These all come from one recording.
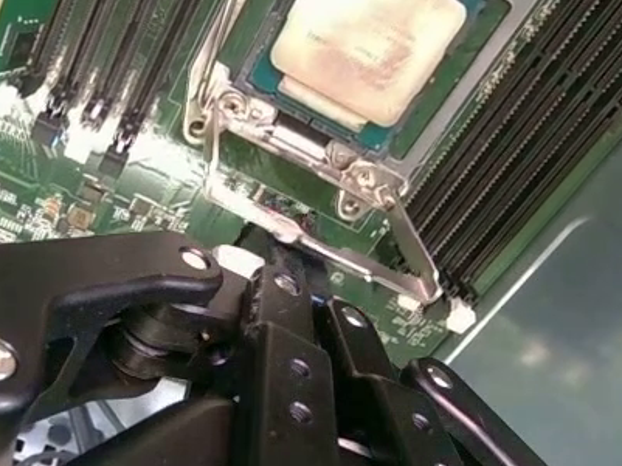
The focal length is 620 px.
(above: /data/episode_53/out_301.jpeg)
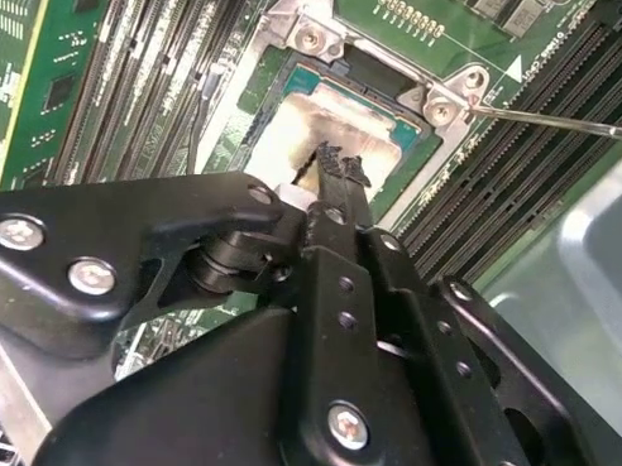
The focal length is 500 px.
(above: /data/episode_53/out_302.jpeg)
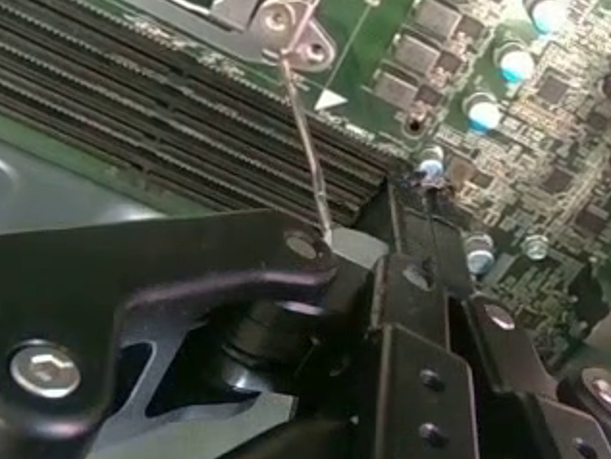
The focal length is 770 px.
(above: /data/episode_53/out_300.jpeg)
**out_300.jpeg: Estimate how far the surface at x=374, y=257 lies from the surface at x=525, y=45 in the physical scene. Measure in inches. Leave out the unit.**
3.5

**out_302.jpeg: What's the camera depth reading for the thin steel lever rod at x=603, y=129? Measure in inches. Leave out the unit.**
4.4

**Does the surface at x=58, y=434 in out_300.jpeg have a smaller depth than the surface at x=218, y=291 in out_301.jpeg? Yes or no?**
yes

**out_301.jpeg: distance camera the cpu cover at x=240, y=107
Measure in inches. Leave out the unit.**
7.0

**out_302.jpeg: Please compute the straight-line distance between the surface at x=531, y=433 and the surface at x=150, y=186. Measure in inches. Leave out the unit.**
3.5

